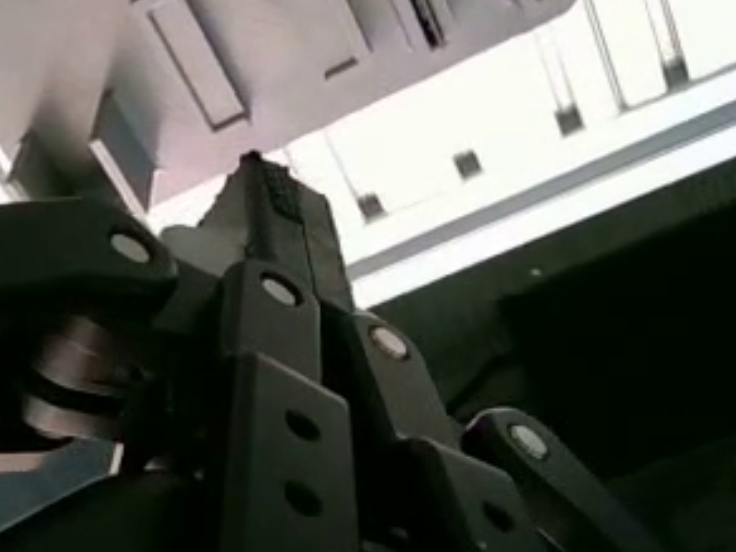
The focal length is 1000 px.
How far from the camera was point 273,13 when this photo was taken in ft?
1.12

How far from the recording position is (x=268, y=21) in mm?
343

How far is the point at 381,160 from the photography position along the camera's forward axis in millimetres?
386

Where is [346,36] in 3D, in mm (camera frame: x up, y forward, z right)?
(81, 341, -8)

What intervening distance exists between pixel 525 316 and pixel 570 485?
4.274 feet

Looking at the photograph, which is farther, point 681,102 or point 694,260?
point 694,260

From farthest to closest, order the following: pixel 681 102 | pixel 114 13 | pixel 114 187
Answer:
pixel 681 102 → pixel 114 187 → pixel 114 13

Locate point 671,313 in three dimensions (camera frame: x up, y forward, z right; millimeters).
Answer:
(-46, 1287, 363)

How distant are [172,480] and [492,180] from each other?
318mm

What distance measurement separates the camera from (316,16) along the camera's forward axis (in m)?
0.34

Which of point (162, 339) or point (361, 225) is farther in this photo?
point (361, 225)

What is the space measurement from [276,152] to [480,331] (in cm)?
110.2

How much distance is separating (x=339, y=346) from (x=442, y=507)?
0.115 feet

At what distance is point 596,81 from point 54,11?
0.642 feet

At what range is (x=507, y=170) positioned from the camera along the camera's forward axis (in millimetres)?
395

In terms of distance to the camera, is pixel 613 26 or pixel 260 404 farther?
pixel 613 26

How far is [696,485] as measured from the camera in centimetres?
115.2

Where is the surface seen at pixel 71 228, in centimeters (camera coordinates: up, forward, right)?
(0.5, 11.0, -3.4)

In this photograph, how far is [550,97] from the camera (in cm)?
38.1

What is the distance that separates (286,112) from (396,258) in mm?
82

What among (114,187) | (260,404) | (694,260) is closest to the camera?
(260,404)

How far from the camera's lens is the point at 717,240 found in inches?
52.76

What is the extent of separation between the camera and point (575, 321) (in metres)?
1.36
